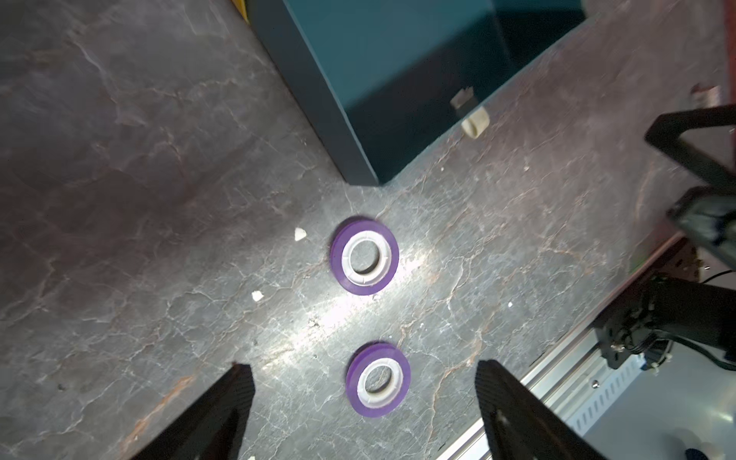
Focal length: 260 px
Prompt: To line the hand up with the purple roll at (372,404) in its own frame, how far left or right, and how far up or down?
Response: 6 mm right and 125 mm down.

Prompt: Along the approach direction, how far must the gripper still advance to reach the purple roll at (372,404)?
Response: 63 mm.

